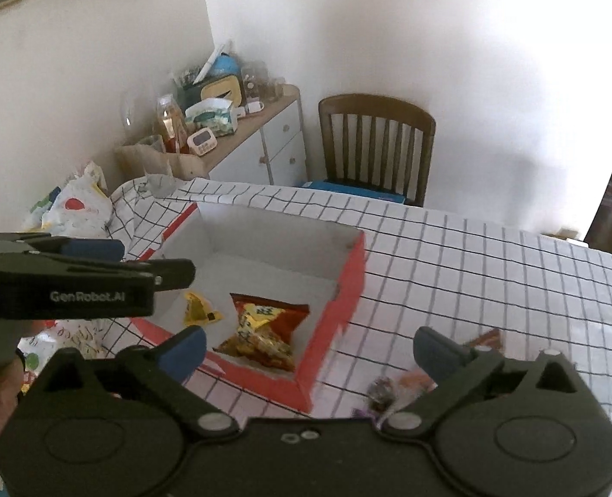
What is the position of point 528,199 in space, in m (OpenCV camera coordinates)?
(0.860, -0.194, 1.021)

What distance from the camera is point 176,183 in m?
0.73

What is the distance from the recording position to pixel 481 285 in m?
0.42

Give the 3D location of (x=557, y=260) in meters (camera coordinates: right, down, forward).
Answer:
(0.436, 0.018, 0.431)

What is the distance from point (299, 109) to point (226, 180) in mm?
518

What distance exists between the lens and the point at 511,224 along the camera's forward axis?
44.18 inches

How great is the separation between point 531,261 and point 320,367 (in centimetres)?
39.4

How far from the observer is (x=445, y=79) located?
2.895 feet

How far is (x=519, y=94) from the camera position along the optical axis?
2.605ft

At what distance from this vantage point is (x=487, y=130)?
36.74 inches

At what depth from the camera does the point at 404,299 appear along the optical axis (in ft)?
1.40

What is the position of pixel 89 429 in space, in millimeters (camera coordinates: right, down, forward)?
(-43, 35, 45)

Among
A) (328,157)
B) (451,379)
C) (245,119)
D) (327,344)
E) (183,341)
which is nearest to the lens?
(451,379)

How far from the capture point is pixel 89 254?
16.3cm

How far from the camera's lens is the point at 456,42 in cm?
78.0

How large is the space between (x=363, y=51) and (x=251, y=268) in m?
0.86

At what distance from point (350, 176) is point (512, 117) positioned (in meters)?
0.67

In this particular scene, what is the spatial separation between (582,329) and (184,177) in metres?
0.87

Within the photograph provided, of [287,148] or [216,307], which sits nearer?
[216,307]

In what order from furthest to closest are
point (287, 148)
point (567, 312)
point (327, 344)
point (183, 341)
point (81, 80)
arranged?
1. point (287, 148)
2. point (81, 80)
3. point (567, 312)
4. point (327, 344)
5. point (183, 341)

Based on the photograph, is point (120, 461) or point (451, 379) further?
point (451, 379)

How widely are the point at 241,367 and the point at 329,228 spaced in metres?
0.21

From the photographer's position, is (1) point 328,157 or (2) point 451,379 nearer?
(2) point 451,379
